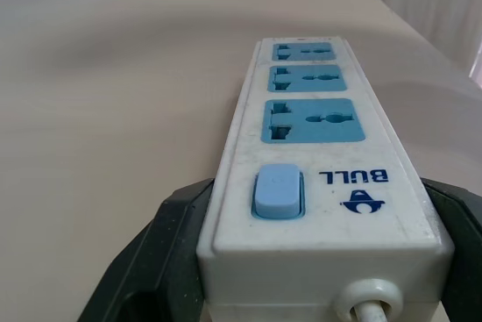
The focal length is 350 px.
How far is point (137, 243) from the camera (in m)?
0.070
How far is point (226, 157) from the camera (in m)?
0.108
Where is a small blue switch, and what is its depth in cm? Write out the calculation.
Location: (277, 196)
Endpoints: (254, 191), (300, 191)
Size in pixels = 300 - 254 = 46 px
Actual size ~ 1.1 cm
Depth = focal length * actual size / size in pixels = 350 * 1.1 / 46 = 8.4 cm
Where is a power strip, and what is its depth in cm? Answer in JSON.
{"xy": [322, 225], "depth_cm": 8.0}
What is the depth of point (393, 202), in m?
0.085
